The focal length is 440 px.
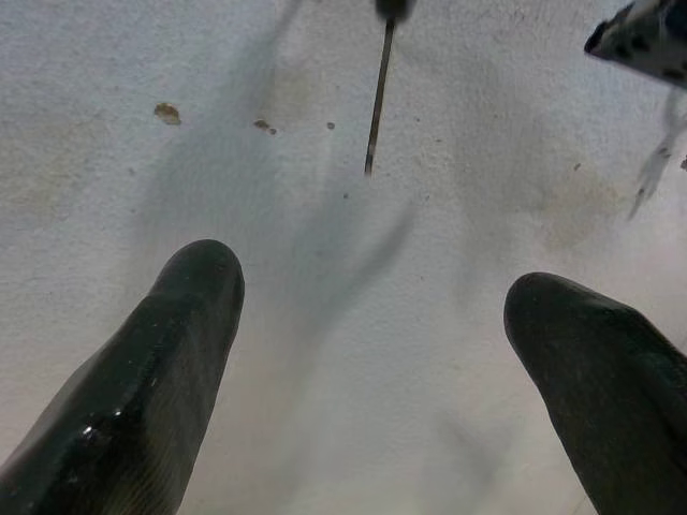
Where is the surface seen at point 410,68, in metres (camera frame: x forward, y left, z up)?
(0.182, -0.027, 0.079)

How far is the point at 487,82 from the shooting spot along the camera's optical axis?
0.650ft

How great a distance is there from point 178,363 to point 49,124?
13.1 centimetres

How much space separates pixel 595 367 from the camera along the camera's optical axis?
7.3 centimetres

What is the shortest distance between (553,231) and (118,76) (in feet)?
0.792

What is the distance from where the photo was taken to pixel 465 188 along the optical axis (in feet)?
0.744

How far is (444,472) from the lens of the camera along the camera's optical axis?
38.5 cm

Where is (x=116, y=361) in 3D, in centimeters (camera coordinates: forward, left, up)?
(6.0, 3.2, -1.4)

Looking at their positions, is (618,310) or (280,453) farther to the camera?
(280,453)

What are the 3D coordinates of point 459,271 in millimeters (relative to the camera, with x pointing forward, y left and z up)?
(259, -67, -8)

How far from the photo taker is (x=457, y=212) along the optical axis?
234 millimetres

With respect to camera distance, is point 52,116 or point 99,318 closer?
point 52,116

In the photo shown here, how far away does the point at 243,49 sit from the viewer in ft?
0.520

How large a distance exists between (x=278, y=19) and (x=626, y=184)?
9.04 inches

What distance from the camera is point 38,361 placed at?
0.198 metres

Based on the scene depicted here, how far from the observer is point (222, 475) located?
0.928 feet

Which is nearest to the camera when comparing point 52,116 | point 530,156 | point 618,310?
point 618,310

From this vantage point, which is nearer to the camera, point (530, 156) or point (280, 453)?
point (530, 156)

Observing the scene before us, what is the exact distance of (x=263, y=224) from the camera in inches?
7.80

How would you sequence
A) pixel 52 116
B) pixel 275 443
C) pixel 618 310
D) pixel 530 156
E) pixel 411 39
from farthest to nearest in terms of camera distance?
pixel 275 443, pixel 530 156, pixel 411 39, pixel 52 116, pixel 618 310

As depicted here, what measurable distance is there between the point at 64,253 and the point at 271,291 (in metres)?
0.089

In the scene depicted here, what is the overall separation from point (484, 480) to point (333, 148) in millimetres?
374

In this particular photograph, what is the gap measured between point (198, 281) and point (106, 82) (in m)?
0.108
